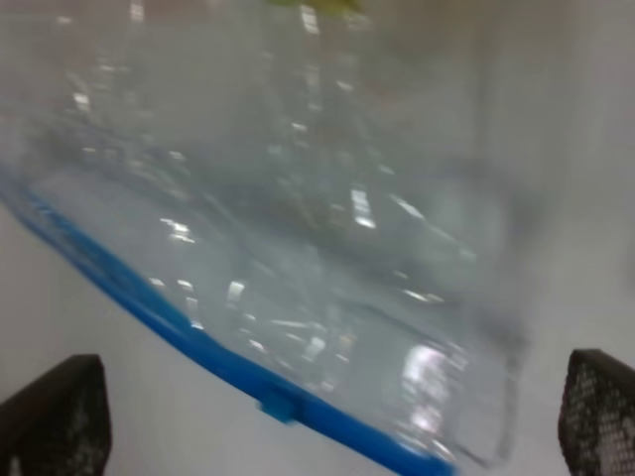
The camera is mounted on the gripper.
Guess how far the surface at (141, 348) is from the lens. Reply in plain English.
292 mm.
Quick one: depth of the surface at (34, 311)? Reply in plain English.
It's 362 mm away.
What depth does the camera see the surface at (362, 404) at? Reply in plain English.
Maybe 206 mm.
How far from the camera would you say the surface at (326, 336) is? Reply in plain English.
It's 214 mm away.
